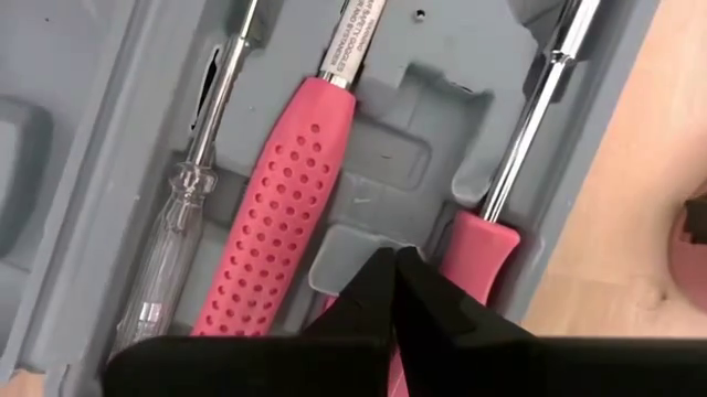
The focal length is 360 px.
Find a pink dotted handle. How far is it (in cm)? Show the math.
Pixel: (298, 165)
Opposite edges: (243, 201), (312, 230)
Span in the image = sqrt((312 - 243)^2 + (230 - 201)^2) = 75 px
True span ≈ 2.1 cm
Distance = focal length * true span / span in the image = 360 * 2.1 / 75 = 10.1 cm
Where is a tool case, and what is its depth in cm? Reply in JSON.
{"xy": [415, 161], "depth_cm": 11.2}
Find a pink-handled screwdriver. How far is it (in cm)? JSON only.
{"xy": [484, 242], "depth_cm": 9.7}
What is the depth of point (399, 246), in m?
0.108
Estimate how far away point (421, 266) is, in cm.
9.0
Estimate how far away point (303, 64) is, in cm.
10.4
